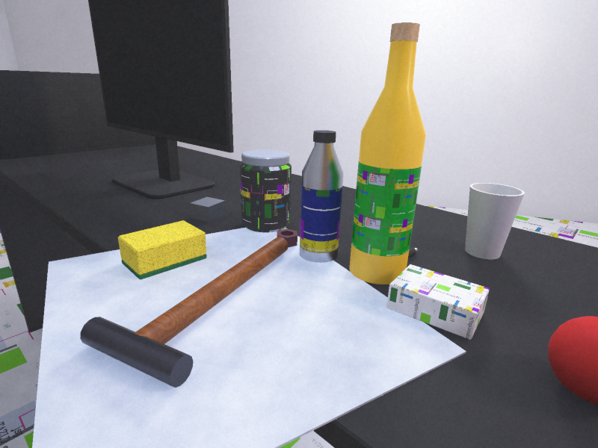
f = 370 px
what is distance of the box near (438, 300) to the camera
a) 21.2 cm b) 38.2 cm c) 69.1 cm
b
how far is the bottle near (389, 168) from the box near (438, 300) in real life
a) 7.7 cm b) 15.4 cm
b
What is the depth value of the bottle near (389, 168)?
a) 17.4 cm b) 42.1 cm c) 11.2 cm d) 27.0 cm
b
How far into the scene is the hammer near (173, 322), counting from the camera?
a) 35.3 cm b) 20.0 cm
a
Quick check: how far is the hammer near (173, 322) from the jar near (265, 190)?
a) 29.0 cm b) 56.1 cm c) 15.0 cm d) 108.5 cm
a
